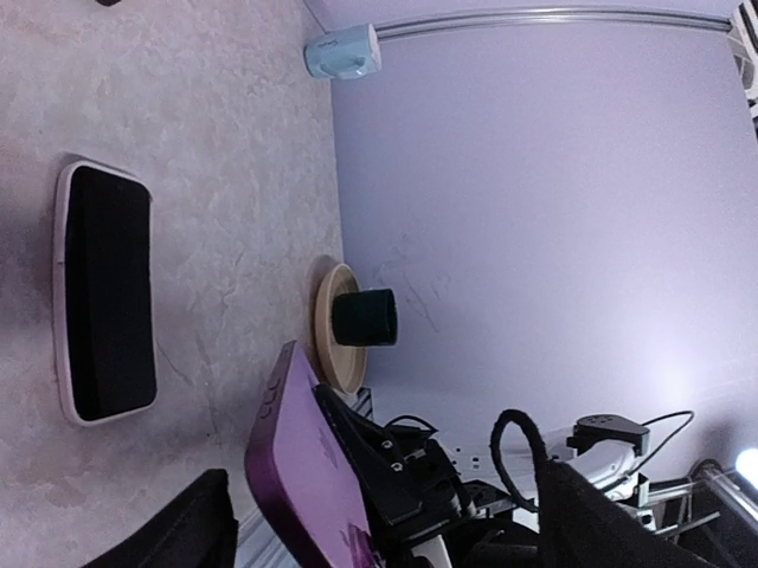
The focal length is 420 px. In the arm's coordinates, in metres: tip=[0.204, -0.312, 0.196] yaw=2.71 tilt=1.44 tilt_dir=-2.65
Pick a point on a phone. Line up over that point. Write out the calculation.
Phone: pixel (101, 241)
Going straight down, the gripper lands: left of the picture
Error right in the picture ~ 0.028 m
Error up in the picture ~ 0.121 m
Picture right, in the arm's axes = (cos(yaw), sin(yaw)) = (cos(2.71), sin(2.71)) = (-0.908, 0.418)
Picture up, in the arm's axes = (-sin(yaw), cos(yaw)) = (-0.418, -0.908)
Move = error right * picture right + error up * picture up = 0.028 * (-0.908, 0.418) + 0.121 * (-0.418, -0.908) = (-0.076, -0.098) m
Target = tip + move = (0.204, -0.312) + (-0.076, -0.098) = (0.128, -0.410) m
Distance to move = sqrt((-0.076)**2 + (-0.098)**2) = 0.124 m
Lined up to begin with (within 0.02 m)? 0.124 >= 0.02, so no
